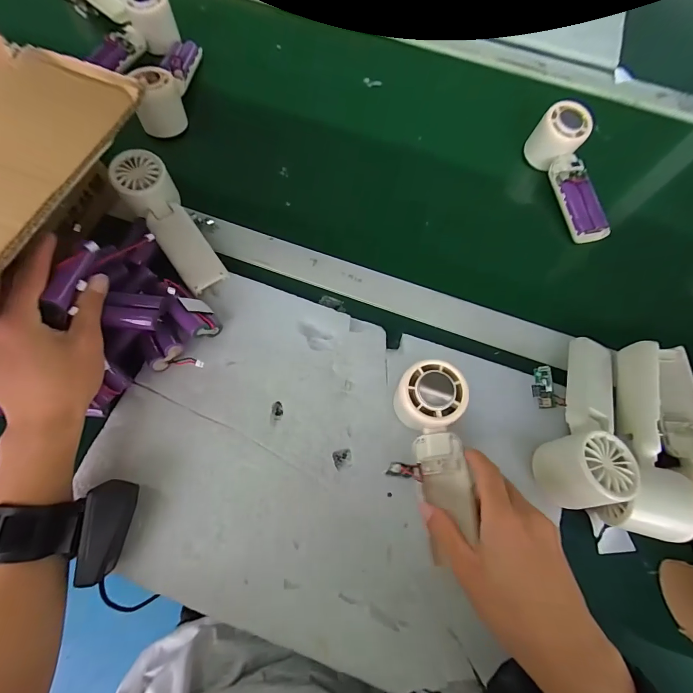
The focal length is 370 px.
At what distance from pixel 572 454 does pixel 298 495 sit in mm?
227

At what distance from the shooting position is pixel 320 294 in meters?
0.40

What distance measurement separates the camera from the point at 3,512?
246 mm

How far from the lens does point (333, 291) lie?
399 millimetres

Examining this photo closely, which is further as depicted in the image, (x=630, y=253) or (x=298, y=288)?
(x=630, y=253)

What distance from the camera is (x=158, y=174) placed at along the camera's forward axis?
1.234 feet

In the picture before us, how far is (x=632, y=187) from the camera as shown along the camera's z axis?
618mm

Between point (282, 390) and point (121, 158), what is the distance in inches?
11.31

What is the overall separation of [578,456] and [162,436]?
34.8 cm

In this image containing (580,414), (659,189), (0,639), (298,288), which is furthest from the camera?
(659,189)

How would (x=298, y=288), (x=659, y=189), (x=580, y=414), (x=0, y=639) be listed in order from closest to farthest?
(x=0, y=639), (x=580, y=414), (x=298, y=288), (x=659, y=189)

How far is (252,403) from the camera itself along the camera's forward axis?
345 mm

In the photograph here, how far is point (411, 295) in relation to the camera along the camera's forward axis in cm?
39.9

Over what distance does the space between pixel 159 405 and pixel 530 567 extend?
321 mm

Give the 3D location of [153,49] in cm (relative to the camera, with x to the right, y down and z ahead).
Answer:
(-26.9, -41.4, 51.0)

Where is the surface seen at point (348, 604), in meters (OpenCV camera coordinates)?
(0.002, 0.205, 0.290)

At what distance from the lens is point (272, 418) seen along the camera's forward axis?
0.34 metres

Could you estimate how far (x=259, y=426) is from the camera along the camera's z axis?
13.29 inches

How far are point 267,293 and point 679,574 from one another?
445 mm

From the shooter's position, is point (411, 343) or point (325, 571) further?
point (411, 343)

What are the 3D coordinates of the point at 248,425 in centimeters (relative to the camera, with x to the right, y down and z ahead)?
(-9.1, 7.3, 33.7)

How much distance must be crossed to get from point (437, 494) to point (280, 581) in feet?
0.47

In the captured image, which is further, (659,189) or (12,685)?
(659,189)
